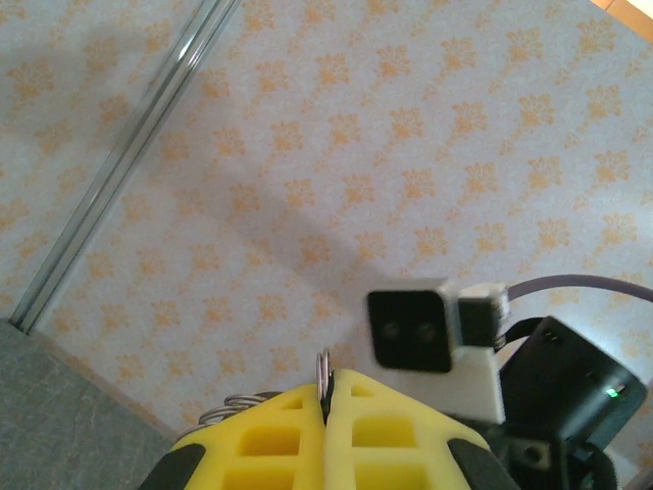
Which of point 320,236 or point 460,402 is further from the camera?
point 320,236

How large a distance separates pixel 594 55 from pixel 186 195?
654 mm

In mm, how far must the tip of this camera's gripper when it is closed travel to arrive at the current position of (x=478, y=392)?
117

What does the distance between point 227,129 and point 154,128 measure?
0.385 feet

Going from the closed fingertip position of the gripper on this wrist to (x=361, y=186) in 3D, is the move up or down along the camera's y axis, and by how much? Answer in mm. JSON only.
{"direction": "up", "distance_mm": 130}

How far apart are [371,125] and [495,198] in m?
0.22

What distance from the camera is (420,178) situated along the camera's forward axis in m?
0.63

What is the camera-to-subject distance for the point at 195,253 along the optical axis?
67.9cm

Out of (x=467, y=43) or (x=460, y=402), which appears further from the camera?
(x=467, y=43)

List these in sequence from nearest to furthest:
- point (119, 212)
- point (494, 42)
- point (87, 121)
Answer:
point (87, 121) → point (494, 42) → point (119, 212)

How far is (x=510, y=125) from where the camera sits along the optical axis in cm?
60.2

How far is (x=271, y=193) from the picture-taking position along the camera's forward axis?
0.66m

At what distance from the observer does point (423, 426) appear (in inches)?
2.67

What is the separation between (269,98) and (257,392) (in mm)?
496

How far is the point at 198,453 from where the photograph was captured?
0.06 meters

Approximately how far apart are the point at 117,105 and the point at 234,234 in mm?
255

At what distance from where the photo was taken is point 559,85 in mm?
585

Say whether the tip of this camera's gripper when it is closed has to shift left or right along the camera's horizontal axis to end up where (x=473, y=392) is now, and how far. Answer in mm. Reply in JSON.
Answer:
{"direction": "right", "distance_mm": 69}

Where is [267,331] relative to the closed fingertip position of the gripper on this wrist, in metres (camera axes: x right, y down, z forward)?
(-0.093, 0.111, 0.592)

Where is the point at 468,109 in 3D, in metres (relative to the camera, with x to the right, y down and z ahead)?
(0.223, -0.206, 0.605)

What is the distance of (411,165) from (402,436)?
1.942 feet

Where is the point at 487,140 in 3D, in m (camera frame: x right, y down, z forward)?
(0.253, -0.161, 0.609)

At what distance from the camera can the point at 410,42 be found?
1.973 ft

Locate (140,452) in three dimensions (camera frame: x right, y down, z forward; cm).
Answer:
(-28.2, 32.2, 62.0)

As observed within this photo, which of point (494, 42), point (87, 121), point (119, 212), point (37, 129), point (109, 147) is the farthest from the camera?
point (119, 212)

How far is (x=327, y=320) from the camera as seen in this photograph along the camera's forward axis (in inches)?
26.54

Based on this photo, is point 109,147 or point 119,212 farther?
point 119,212
